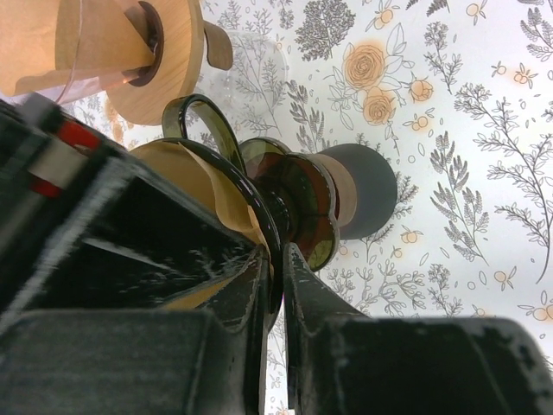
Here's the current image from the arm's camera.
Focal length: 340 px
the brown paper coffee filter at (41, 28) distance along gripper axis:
0.161 m
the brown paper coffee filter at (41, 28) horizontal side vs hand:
left
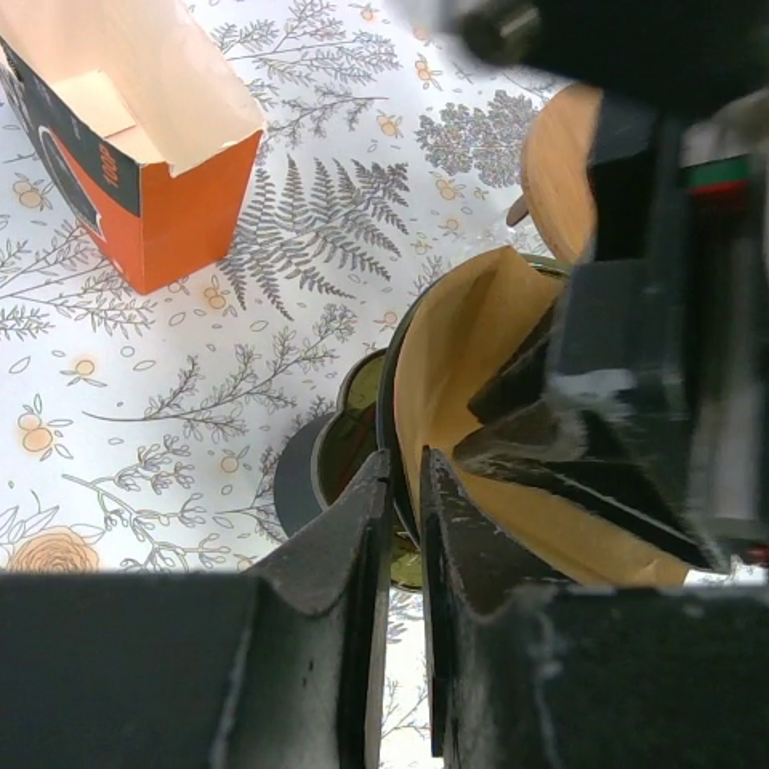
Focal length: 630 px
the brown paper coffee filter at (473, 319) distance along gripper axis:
0.054 m
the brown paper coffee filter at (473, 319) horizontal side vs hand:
right
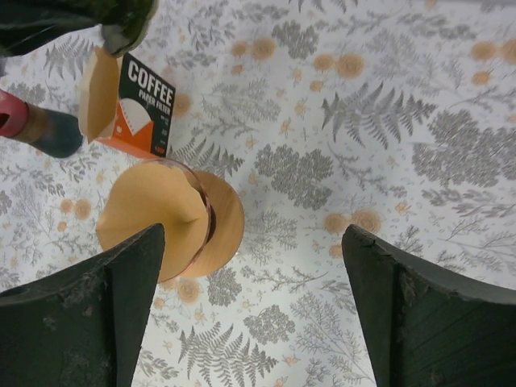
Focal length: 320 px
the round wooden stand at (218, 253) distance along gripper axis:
0.087 m
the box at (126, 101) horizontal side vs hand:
left
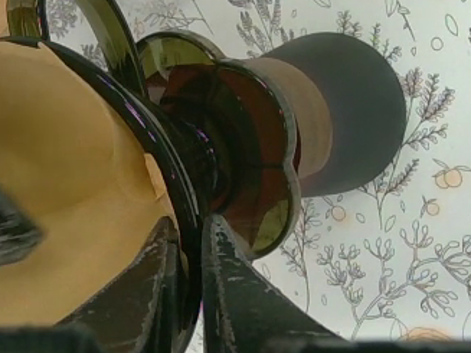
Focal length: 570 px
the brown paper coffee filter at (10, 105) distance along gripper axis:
0.027 m
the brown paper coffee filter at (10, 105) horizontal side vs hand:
left
